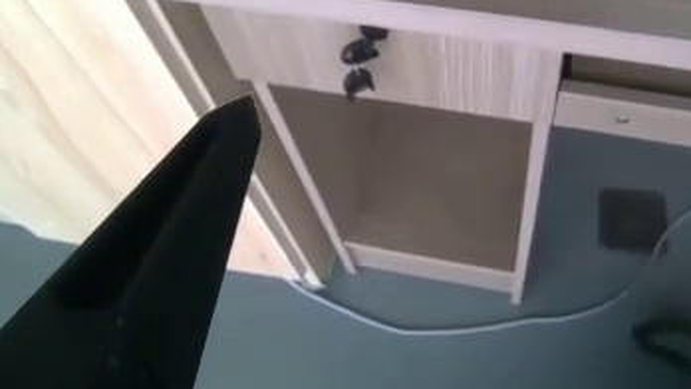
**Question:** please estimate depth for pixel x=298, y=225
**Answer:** 86.3 cm

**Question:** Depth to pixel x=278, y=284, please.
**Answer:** 103.4 cm

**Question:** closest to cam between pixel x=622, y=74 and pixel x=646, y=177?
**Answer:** Pixel x=622, y=74

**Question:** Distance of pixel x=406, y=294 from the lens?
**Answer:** 99.1 cm

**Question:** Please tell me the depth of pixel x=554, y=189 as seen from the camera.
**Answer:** 102.9 cm

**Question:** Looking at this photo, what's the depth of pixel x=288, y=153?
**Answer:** 70.5 cm

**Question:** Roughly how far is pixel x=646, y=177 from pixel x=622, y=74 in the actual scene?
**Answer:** 62.5 cm

